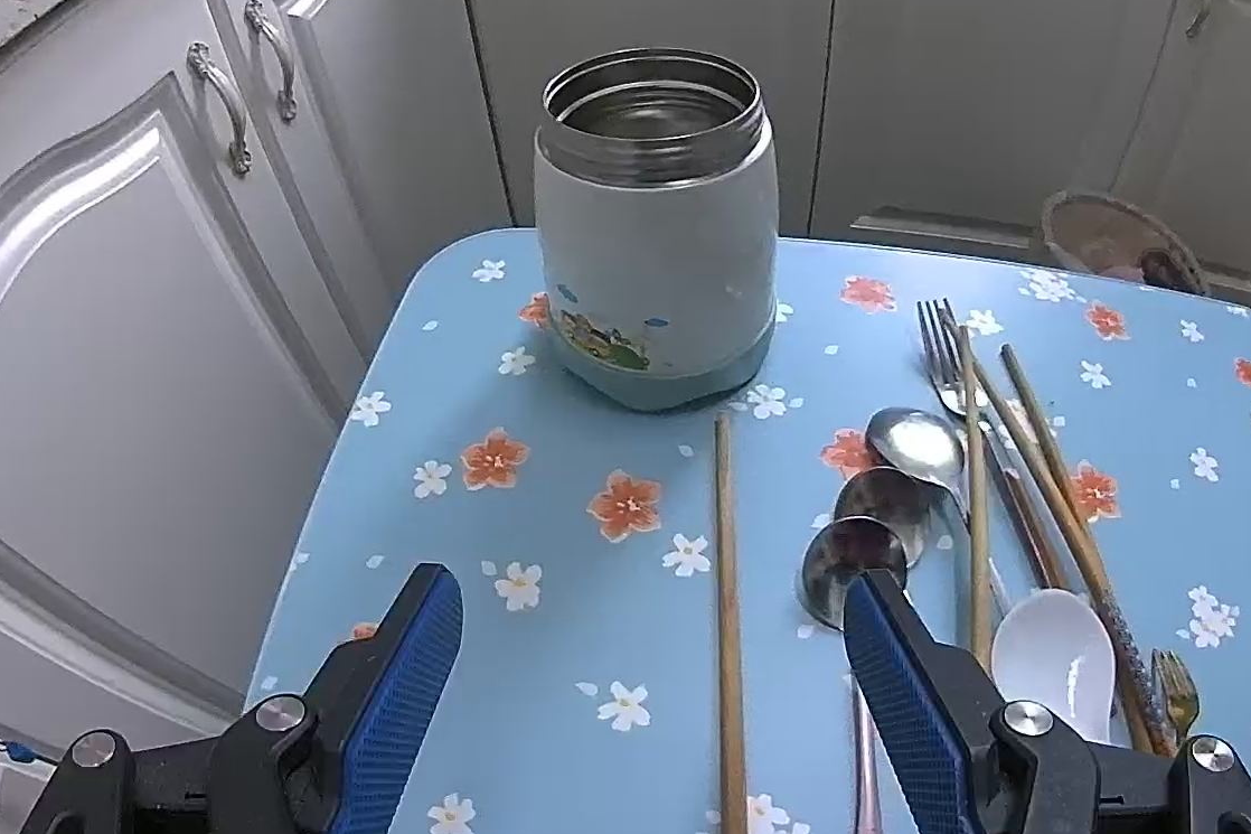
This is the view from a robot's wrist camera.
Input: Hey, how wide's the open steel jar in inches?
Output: 3.7 in.
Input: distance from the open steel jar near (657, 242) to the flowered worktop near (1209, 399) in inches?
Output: 12.8 in.
